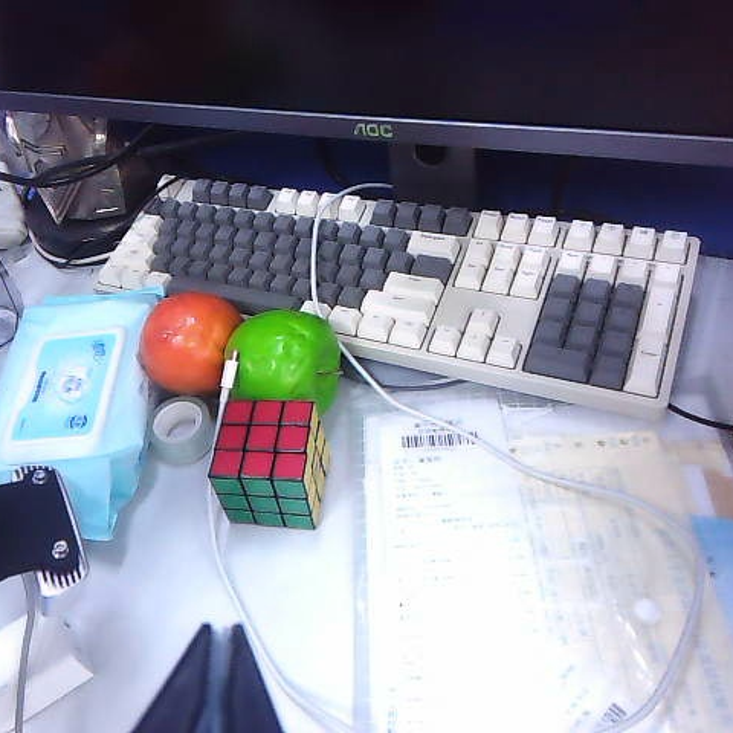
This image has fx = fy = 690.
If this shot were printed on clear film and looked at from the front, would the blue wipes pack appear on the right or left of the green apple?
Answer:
Left
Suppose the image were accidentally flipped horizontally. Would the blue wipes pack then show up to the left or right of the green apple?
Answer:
Right
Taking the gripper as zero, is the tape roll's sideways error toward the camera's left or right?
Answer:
Left
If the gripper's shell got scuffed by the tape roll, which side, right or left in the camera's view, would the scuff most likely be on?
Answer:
Left
